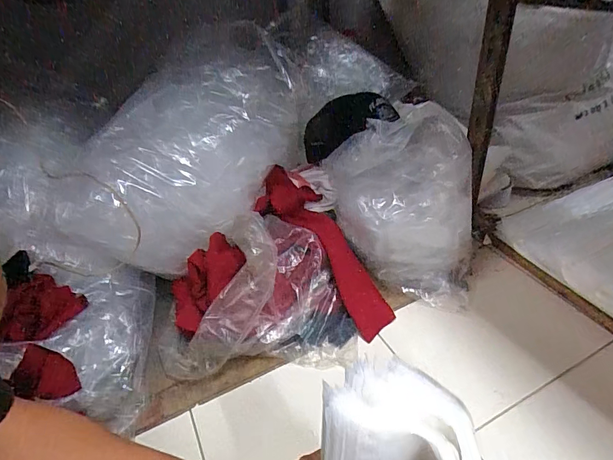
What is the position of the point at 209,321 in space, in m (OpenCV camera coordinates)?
(-0.139, 0.131, 0.573)

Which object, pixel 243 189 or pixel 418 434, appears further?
pixel 243 189

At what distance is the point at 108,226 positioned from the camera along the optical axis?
0.584 metres

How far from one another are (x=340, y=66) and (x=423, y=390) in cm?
75.6

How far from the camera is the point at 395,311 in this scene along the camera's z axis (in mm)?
673

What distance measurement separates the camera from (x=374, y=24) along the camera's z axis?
0.790 m

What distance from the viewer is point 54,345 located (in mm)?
556

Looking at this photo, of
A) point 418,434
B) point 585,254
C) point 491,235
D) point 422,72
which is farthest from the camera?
point 422,72

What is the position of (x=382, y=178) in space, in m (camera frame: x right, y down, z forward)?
(0.122, -0.083, 0.634)

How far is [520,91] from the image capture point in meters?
0.861

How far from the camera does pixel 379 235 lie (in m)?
0.631

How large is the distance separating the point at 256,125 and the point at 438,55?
48.3cm

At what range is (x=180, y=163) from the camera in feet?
1.950

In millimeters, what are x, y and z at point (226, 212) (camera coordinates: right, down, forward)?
(-128, -28, 635)

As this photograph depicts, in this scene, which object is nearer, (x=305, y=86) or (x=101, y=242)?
(x=101, y=242)

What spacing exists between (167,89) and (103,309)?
363mm

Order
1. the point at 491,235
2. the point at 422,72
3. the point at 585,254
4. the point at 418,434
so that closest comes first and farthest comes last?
the point at 418,434, the point at 585,254, the point at 491,235, the point at 422,72

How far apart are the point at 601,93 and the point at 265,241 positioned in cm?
78.9

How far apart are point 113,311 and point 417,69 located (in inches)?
30.39

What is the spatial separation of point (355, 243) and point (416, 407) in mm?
447

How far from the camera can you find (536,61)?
814 millimetres

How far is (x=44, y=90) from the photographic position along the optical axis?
2.563 feet

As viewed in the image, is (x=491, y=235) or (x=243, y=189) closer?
(x=243, y=189)
